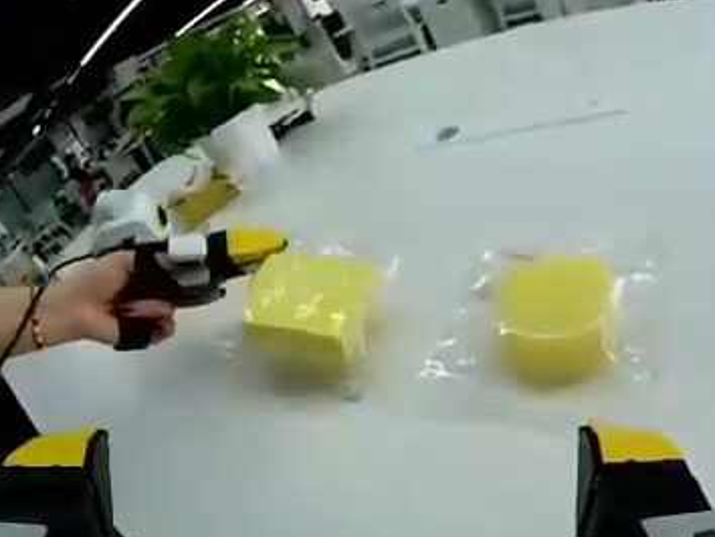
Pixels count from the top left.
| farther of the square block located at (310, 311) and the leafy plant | the leafy plant |
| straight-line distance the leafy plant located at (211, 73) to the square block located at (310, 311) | 617 millimeters |
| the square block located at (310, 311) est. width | 93 millimeters |
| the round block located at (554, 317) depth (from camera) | 219 millimeters |
